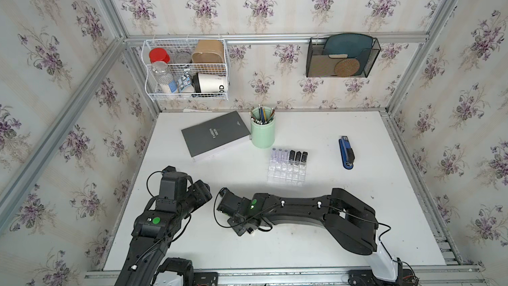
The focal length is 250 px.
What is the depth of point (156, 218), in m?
0.522
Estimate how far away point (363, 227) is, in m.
0.507
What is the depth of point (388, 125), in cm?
119.9
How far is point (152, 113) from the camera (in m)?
1.227
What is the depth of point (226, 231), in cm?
87.4
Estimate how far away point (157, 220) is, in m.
0.518
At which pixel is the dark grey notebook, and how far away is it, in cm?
(200, 138), 107.3 cm
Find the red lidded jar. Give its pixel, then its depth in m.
(156, 54), 0.933 m
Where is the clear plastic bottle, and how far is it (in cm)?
(162, 72), 85.8 cm
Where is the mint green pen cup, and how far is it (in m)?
(262, 122), 0.952 m
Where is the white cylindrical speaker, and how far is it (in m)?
(202, 83), 0.952 m
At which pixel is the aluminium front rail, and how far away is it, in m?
(318, 284), 0.761 m
